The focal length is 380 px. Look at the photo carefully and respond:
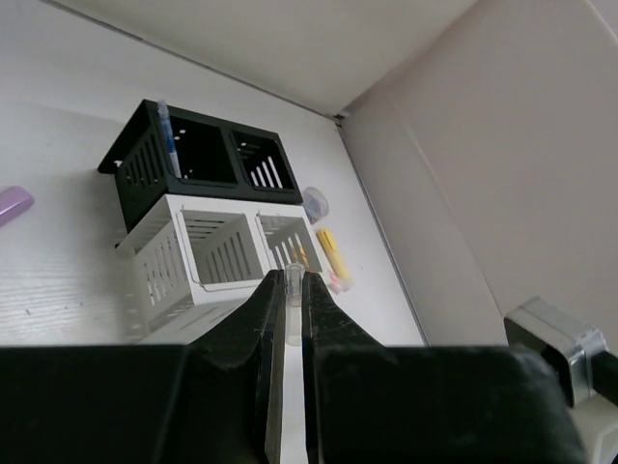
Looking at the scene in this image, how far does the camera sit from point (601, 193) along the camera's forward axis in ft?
2.200

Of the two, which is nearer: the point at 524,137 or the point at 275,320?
the point at 275,320

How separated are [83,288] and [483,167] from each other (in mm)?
766

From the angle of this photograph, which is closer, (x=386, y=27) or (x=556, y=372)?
(x=556, y=372)

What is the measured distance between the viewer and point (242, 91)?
73.8cm

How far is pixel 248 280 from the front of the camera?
360 mm

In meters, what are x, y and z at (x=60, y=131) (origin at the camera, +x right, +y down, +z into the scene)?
(-0.290, -0.122, 0.432)

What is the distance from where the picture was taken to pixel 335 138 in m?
0.934

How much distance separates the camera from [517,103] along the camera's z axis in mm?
761

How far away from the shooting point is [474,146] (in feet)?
2.697

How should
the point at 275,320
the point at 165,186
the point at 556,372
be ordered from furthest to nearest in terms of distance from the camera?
the point at 165,186 > the point at 556,372 > the point at 275,320

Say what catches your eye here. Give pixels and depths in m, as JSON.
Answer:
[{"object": "purple highlighter", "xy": [10, 205], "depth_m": 0.349}]

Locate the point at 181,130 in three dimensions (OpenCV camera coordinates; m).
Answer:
(-0.144, -0.118, 0.414)

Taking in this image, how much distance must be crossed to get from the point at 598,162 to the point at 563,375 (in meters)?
0.663

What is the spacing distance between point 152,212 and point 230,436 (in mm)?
334

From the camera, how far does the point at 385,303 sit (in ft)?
2.503

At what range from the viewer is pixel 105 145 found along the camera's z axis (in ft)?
1.532

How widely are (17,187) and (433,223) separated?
2.521 ft
